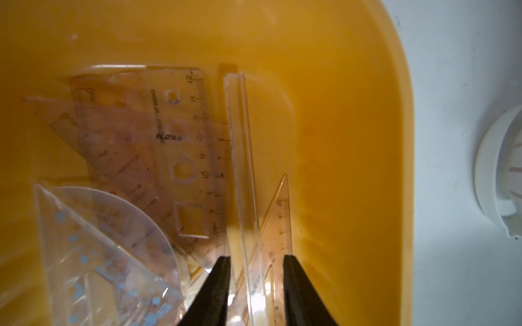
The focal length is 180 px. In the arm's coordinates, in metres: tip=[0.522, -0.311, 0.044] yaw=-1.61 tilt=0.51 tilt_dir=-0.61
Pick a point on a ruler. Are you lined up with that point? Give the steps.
Ruler: at (136, 124)
Spot straight below the gripper: (249, 244)
Gap right in the image: about -0.060 m
Gap up in the image: about 0.069 m
Image right, in the arm's axes = (cos(yaw), sin(yaw)) = (cos(-1.61), sin(-1.61)) = (-0.039, -0.999)
Image up, in the arm's axes = (-sin(yaw), cos(yaw)) = (0.999, -0.039)
Move = gap right * image right + gap up * image up = -0.060 * (-0.039, -0.999) + 0.069 * (0.999, -0.039) = (0.071, 0.057) m
Target = tip + move = (0.522, -0.311) + (0.071, 0.057) = (0.593, -0.254) m
Length of the move = sqrt(0.071^2 + 0.057^2) = 0.091 m
Lined up (within 0.02 m)? 0.091 >= 0.02, so no
